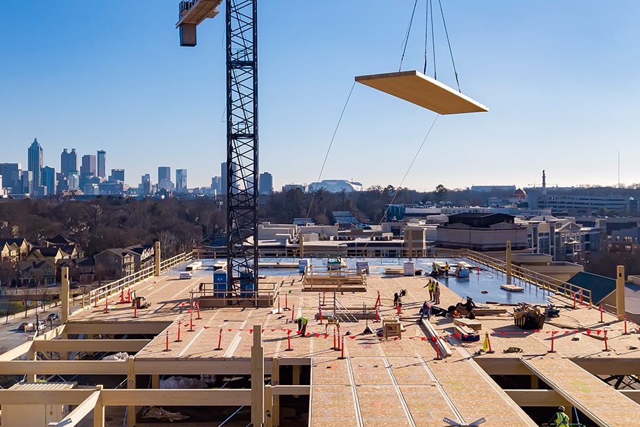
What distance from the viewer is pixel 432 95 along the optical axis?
950 inches

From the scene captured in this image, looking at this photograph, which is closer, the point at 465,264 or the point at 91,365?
the point at 91,365

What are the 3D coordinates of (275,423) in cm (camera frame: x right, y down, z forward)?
(-169, 765, 2136)

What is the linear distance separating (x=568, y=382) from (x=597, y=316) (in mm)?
13085

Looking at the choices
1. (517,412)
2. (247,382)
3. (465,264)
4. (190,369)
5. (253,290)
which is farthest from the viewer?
(465,264)

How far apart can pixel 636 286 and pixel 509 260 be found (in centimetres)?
3056

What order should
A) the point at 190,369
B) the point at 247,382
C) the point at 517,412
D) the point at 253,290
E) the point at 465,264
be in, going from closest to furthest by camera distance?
the point at 517,412 → the point at 190,369 → the point at 247,382 → the point at 253,290 → the point at 465,264

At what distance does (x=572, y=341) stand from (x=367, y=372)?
426 inches

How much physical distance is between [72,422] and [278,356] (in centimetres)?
846

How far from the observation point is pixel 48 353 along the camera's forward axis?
47.4 metres

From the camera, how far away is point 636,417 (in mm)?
16070

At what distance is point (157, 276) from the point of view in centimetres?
4616

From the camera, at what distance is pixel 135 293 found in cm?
3626

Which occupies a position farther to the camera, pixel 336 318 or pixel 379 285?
pixel 379 285

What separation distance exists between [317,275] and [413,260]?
17662 mm

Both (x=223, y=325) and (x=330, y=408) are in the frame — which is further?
(x=223, y=325)

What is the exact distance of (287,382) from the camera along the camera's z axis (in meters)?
26.8

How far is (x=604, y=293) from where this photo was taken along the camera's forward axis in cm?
4995

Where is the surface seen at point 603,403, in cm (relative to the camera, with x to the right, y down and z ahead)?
(790, 532, 1726)

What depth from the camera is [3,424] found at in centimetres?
2016

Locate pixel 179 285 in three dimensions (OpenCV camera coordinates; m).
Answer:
(-10.25, 5.23, 40.95)

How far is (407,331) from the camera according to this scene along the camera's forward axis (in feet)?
86.7

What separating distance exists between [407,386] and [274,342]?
24.9 feet
